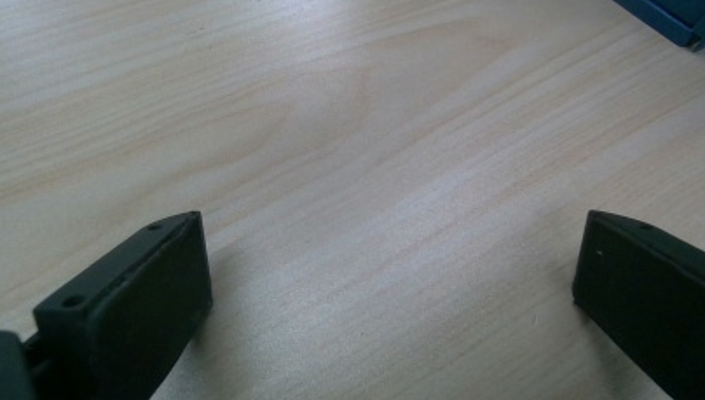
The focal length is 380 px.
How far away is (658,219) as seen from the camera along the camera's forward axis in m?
0.104

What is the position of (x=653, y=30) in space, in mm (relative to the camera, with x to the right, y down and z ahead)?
(112, -63, 140)

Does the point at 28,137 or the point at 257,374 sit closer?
the point at 257,374

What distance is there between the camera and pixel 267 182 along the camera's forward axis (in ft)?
0.357

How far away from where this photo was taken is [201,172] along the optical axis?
110 millimetres

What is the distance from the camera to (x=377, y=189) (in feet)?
0.354

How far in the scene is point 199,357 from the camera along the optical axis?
0.087 meters

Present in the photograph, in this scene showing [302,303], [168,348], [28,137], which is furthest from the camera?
[28,137]

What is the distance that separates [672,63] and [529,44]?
0.161ft

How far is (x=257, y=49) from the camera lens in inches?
5.27

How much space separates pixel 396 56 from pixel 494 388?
10.5 cm

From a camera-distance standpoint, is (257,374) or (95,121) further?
(95,121)

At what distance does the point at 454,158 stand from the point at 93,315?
0.094 metres

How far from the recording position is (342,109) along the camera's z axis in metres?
0.121

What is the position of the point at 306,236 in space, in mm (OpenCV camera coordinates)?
(-12, 10, 101)

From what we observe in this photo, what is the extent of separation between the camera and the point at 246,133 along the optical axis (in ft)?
0.382

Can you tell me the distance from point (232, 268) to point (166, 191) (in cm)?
3.2

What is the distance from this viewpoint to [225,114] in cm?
12.0

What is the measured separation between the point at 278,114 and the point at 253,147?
0.014m

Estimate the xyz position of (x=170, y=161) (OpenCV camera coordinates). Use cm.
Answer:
(-5.4, -1.1, 11.2)

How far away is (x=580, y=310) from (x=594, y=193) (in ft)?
0.116

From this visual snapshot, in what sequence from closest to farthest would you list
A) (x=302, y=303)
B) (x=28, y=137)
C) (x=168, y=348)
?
(x=168, y=348), (x=302, y=303), (x=28, y=137)

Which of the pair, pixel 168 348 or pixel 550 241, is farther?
pixel 550 241
